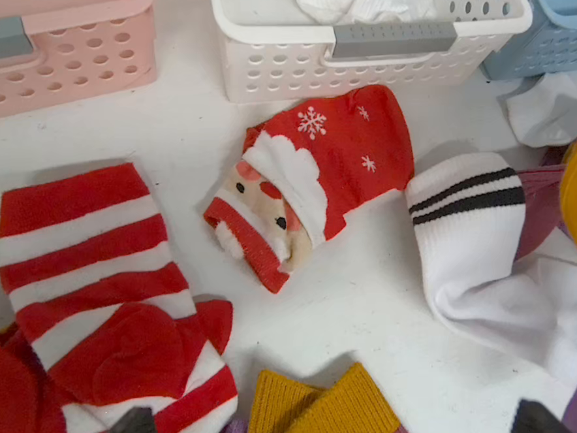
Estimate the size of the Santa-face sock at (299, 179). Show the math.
True span ≈ 15.6 cm
Endpoints: (221, 244), (396, 101)
Span in pixels = √((396 - 221)² + (244 - 101)²) = 226 px
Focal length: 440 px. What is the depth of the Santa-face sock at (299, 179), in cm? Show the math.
Depth = focal length · true span / span in pixels = 440 · 15.6 / 226 = 30.4 cm
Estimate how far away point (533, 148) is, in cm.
36.2
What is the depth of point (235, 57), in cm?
25.8
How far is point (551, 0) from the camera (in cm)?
43.7
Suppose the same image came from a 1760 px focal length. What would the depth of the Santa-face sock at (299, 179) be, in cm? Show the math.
Depth = focal length · true span / span in pixels = 1760 · 15.6 / 226 = 121.5 cm
